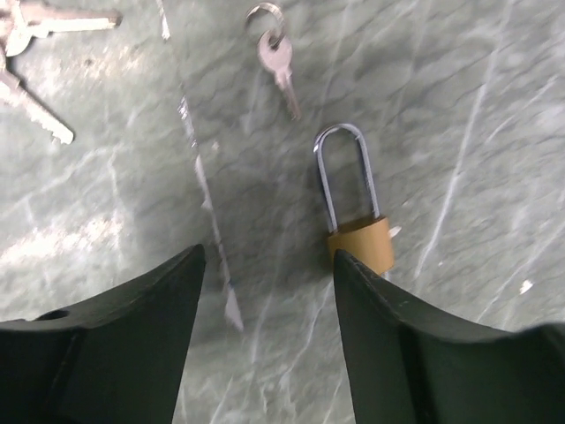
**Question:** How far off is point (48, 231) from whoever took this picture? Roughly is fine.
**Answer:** Depth: 5in.

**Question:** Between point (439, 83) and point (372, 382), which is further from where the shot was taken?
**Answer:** Point (439, 83) lies farther out.

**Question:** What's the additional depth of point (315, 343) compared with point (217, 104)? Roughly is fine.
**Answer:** I'd say 2in.

